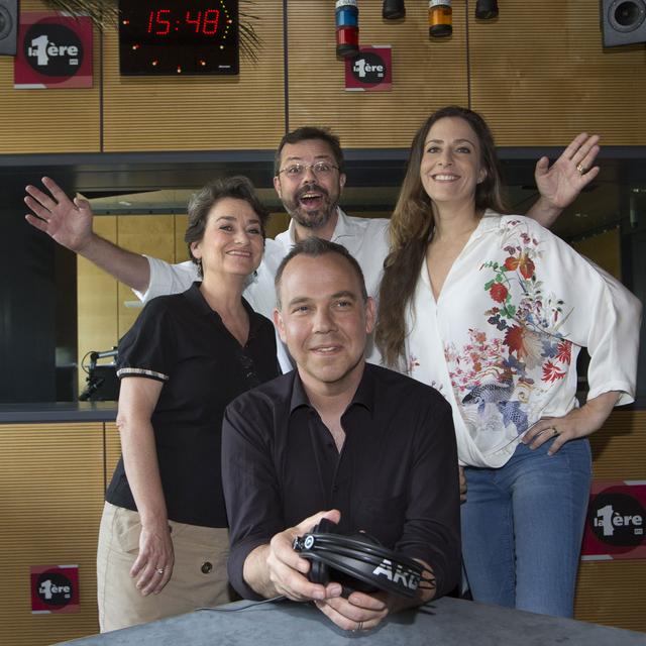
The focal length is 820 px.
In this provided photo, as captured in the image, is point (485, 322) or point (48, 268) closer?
point (485, 322)

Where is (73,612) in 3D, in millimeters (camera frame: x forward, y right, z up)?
(3301, -1008, -1167)

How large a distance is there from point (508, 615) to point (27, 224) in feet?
12.0

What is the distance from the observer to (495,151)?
1937mm

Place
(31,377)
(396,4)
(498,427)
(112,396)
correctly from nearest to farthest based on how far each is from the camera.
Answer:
(498,427)
(396,4)
(31,377)
(112,396)

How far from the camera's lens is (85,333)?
246 inches

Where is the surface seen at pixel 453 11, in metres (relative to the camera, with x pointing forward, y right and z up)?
(3.49, 0.56, 1.33)

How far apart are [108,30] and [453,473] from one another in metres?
2.79

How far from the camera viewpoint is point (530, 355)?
1721mm

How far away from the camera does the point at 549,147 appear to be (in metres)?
3.48

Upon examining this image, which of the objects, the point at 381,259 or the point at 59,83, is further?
the point at 59,83

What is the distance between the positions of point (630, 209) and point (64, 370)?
3.30 meters

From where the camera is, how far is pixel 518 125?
11.4 feet

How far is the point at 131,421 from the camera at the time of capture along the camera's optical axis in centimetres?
176

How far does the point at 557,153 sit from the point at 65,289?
2.64 metres

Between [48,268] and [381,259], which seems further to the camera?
[48,268]

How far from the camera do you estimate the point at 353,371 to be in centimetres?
147

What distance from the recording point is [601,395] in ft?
5.85

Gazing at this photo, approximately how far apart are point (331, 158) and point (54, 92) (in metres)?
1.74

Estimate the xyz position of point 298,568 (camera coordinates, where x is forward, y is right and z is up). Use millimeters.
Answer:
(1017, -31, -306)

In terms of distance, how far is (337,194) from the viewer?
7.55 ft

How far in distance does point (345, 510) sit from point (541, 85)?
2.69m

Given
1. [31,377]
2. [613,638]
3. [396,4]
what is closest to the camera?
[613,638]
